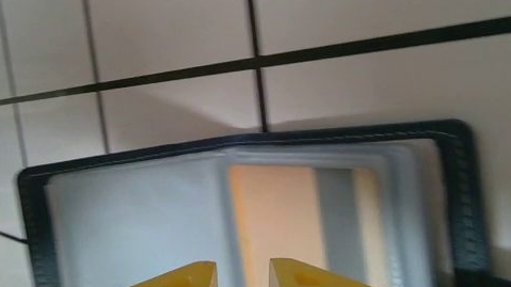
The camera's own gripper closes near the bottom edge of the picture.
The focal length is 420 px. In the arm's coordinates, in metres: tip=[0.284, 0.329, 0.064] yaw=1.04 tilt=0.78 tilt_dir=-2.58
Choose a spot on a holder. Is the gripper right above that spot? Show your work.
Holder: at (139, 218)
Spot straight below the gripper: (337, 226)
Error right in the image: about -0.089 m
Error up in the image: about -0.015 m
Image right, in the arm's axes = (cos(yaw), sin(yaw)) = (cos(1.04), sin(1.04)) = (0.506, 0.862)
Image up, in the arm's axes = (-sin(yaw), cos(yaw)) = (-0.862, 0.506)
Move = error right * image right + error up * image up = -0.089 * (0.506, 0.862) + (-0.015) * (-0.862, 0.506) = (-0.032, -0.084) m
Target = tip + move = (0.284, 0.329) + (-0.032, -0.084) = (0.252, 0.245) m
Distance to move = sqrt((-0.032)^2 + (-0.084)^2) = 0.090 m
Lined up (within 0.02 m)? 0.090 >= 0.02, so no
